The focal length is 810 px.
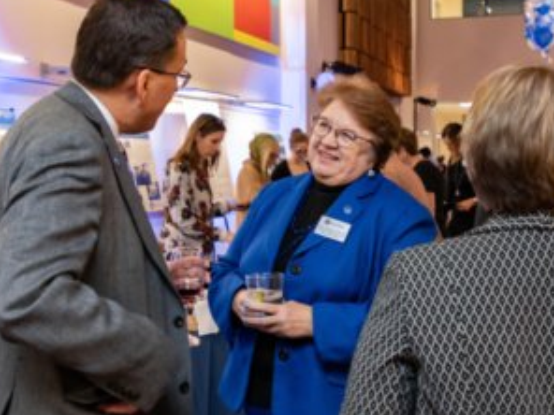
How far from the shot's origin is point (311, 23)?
11.6 meters

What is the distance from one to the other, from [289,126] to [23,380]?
10.0m

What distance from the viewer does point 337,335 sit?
69.6 inches

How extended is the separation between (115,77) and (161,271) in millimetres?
376

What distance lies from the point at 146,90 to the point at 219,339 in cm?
204

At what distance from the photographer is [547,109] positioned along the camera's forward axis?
1.09 meters

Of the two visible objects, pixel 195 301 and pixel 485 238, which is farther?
pixel 195 301

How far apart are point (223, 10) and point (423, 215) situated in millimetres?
7730

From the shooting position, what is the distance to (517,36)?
17.3 metres

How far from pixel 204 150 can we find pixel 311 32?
6905mm

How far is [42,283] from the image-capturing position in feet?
4.19

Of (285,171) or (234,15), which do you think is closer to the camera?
(285,171)

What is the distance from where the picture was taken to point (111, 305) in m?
1.34

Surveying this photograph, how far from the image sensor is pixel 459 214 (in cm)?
811

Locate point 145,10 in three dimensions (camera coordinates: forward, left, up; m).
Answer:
(1.54, 0.25, 0.37)

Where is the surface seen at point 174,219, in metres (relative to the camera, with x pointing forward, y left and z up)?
(5.03, 0.62, -0.07)

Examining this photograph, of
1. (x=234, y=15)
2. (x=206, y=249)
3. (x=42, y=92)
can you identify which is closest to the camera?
(x=206, y=249)

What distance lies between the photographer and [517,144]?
1087mm

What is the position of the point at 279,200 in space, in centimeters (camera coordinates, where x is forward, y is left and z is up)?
(211, -1, 2)

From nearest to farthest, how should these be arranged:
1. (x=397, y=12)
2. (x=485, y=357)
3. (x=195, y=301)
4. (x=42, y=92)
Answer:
(x=485, y=357)
(x=195, y=301)
(x=42, y=92)
(x=397, y=12)

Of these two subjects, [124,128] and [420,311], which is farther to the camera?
[124,128]

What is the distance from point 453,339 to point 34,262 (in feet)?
2.15

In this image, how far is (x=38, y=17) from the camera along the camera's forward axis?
6.49 meters
